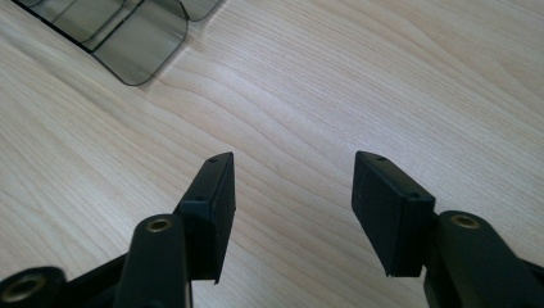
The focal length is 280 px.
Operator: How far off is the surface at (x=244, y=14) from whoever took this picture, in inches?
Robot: Roughly 7.8 in.
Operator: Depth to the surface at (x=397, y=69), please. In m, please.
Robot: The camera is 0.177 m from the surface at (x=397, y=69).
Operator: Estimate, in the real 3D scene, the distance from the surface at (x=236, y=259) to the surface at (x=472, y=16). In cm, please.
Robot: ~21.6 cm
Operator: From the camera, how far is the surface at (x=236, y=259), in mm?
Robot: Its depth is about 151 mm.
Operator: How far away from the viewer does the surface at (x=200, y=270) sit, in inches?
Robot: Somewhere near 2.9 in.
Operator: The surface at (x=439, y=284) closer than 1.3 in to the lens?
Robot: no
